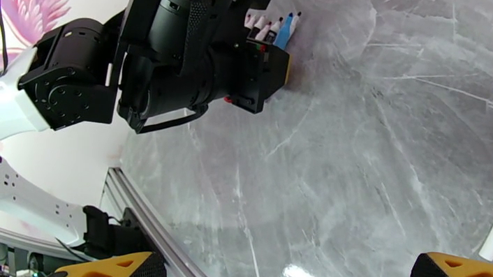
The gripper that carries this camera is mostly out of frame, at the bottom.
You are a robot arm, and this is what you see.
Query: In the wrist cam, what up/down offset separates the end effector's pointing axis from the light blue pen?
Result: up: 0.8 inches
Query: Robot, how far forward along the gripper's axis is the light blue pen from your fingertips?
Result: 13.1 inches
